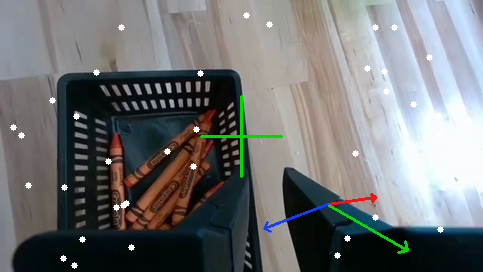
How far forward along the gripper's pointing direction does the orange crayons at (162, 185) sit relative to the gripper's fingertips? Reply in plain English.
About 2.7 inches along the axis.
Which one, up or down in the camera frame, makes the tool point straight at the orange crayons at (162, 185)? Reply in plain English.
It's down.
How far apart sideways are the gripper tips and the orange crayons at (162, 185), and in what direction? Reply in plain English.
From here, 3.0 inches to the left.
